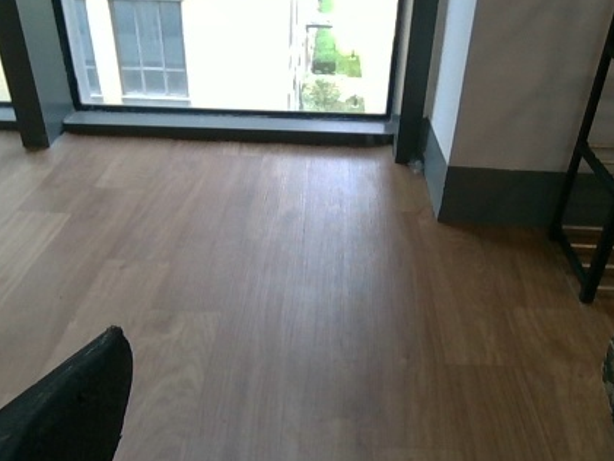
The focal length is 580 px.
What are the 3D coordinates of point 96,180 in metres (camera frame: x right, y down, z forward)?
(-0.432, -0.104, 1.198)

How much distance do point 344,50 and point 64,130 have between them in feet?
2.301

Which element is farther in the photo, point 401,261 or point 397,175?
point 397,175

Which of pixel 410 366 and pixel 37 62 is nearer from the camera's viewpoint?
pixel 410 366

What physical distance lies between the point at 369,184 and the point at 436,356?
1.617 ft

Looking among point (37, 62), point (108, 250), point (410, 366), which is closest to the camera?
point (410, 366)

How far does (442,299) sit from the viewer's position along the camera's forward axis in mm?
876

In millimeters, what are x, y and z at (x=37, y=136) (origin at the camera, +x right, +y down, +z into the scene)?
(-624, -218, 1343)

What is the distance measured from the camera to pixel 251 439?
0.668 metres

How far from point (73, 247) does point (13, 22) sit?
55.4cm

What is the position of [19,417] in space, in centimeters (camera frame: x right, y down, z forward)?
(-3.7, 2.4, 7.5)

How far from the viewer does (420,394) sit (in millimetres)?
724

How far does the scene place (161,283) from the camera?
2.977ft

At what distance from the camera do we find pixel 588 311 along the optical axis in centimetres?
86.0

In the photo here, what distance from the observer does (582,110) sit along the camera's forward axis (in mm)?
920

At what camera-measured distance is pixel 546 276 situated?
931mm

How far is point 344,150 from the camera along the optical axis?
1.332 meters

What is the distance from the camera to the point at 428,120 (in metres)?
1.212

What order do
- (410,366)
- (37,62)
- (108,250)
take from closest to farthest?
(410,366)
(108,250)
(37,62)

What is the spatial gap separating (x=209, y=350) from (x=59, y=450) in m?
0.727

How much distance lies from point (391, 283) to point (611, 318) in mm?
325

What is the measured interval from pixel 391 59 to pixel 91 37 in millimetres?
733

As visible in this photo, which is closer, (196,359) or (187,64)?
(196,359)
